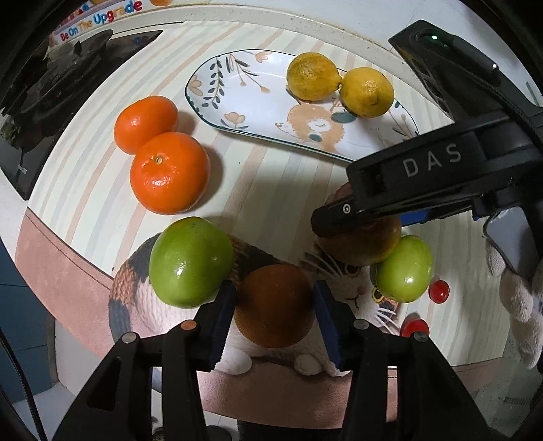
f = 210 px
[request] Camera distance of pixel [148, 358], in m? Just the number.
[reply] 0.058
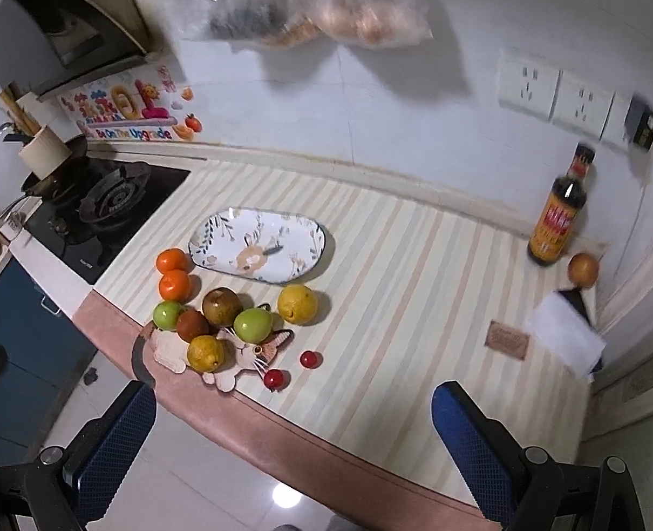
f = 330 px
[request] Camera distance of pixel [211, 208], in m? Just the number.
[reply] 0.732
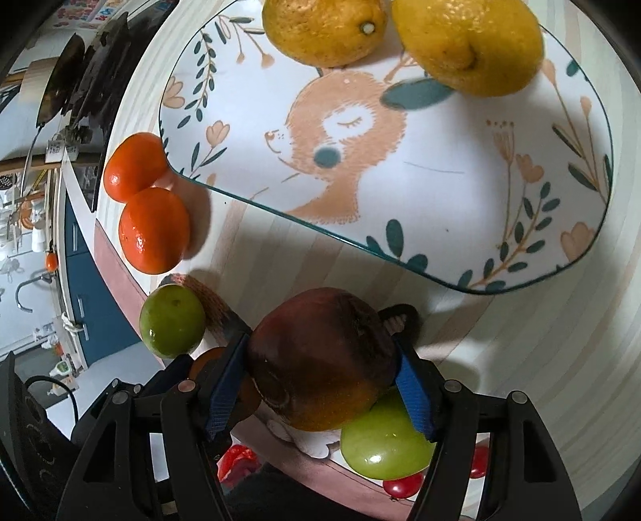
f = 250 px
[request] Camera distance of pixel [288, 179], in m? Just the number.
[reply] 0.115
